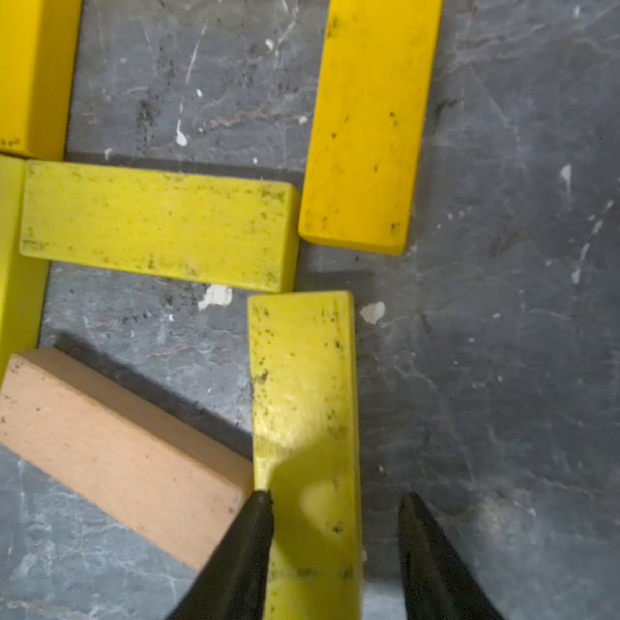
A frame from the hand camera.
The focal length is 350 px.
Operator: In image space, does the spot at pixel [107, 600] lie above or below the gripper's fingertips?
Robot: below
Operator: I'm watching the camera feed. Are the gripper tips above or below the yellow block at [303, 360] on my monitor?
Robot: below
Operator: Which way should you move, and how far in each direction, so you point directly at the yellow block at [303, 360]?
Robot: 1.0 centimetres left, then 3.5 centimetres up
